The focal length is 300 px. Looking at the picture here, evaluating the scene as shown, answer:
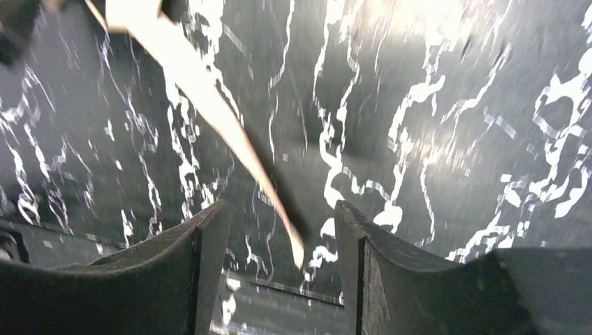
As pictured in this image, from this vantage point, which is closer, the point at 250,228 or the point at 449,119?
the point at 449,119

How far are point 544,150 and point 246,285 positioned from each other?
0.277 m

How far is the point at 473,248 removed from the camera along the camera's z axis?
0.779 feet

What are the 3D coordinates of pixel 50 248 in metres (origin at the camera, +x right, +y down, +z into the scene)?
(-0.299, 0.095, 0.364)

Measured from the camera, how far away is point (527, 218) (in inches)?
8.65

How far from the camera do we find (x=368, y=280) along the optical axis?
0.083 m

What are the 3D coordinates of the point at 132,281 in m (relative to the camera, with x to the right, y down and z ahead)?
(-0.033, 0.022, 0.060)

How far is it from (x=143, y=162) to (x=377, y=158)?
21.2 centimetres

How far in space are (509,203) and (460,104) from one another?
0.274ft

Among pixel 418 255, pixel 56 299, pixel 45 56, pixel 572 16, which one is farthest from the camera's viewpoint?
pixel 45 56

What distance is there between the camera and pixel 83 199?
319 millimetres

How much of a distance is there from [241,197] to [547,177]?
233 millimetres

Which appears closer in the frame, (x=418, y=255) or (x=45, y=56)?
(x=418, y=255)

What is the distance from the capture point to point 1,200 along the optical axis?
0.351m

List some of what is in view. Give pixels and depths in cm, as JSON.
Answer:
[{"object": "long tan strap", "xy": [210, 105], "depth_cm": 24.7}]

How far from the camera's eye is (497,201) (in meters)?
0.221

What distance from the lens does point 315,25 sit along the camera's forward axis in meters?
0.208

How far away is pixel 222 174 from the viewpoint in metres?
0.268
